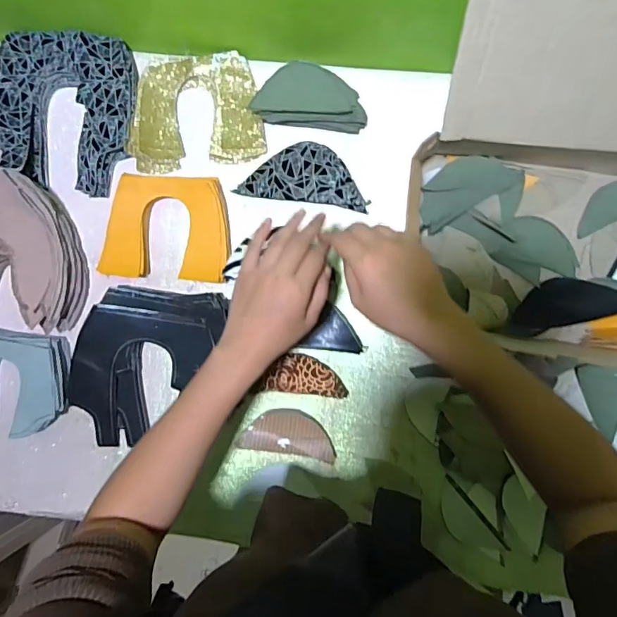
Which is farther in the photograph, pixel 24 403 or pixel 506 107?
pixel 24 403

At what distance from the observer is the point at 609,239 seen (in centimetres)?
52.8

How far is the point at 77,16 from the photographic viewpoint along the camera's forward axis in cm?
53.1

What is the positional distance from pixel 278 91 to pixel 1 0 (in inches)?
13.01

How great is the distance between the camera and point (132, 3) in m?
0.506

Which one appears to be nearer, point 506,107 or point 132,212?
point 506,107

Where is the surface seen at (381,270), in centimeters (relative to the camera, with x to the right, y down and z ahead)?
(5.8, -3.0, 35.8)

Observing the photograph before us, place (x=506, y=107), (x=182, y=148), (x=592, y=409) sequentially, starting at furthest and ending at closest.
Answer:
(x=182, y=148)
(x=592, y=409)
(x=506, y=107)

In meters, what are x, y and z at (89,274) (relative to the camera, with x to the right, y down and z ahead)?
(-0.280, -0.044, 0.578)

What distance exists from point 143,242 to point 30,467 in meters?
0.325

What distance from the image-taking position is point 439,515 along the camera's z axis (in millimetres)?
539

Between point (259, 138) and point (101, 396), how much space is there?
374mm

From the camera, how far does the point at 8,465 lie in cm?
58.4

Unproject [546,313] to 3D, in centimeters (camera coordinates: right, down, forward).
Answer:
(27.2, 0.6, 51.6)

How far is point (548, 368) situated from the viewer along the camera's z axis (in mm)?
520

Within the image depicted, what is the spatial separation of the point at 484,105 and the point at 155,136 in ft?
1.255

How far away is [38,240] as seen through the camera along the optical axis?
1.738 feet

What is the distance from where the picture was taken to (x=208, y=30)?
0.534 m

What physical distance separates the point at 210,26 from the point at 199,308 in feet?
1.084

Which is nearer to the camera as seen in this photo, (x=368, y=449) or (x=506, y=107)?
(x=506, y=107)

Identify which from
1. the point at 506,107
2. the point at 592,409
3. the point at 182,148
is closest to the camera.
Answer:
the point at 506,107

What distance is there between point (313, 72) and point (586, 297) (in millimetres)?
407

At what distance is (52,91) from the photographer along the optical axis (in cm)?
57.9
